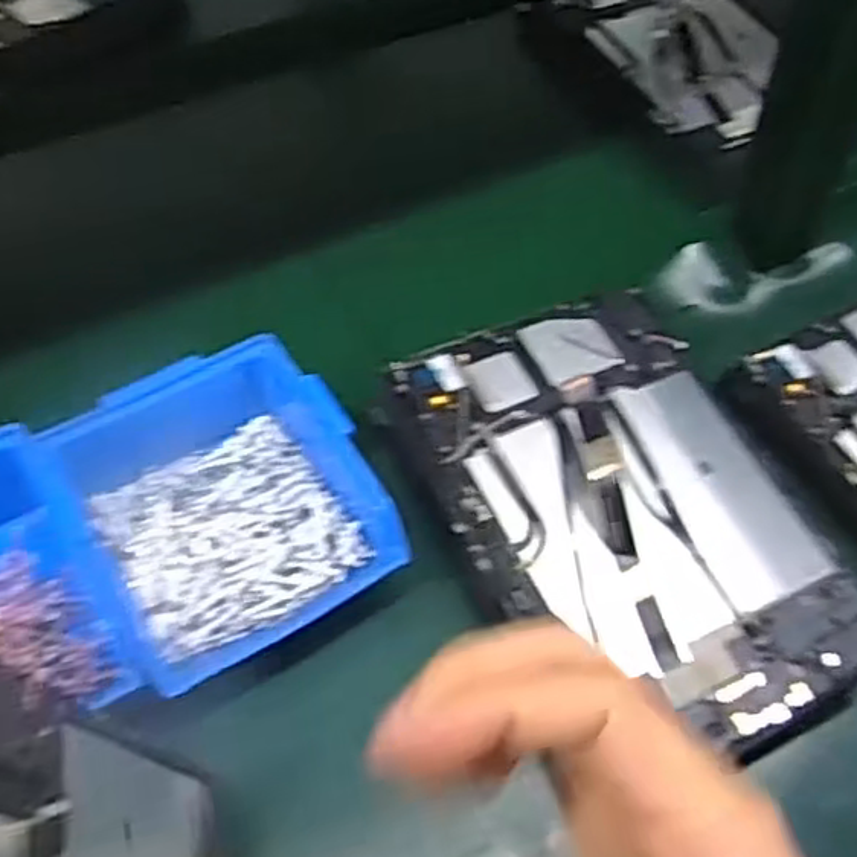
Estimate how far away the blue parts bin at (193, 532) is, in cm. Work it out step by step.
Edge pixels: (80, 579), (354, 429)
True span ≈ 14.9 cm
Apparent span = sqrt((354 - 80)^2 + (579 - 429)^2) = 312 px
Focal length ≈ 990 px
Distance = focal length * true span / apparent span = 990 * 14.9 / 312 = 47.3 cm
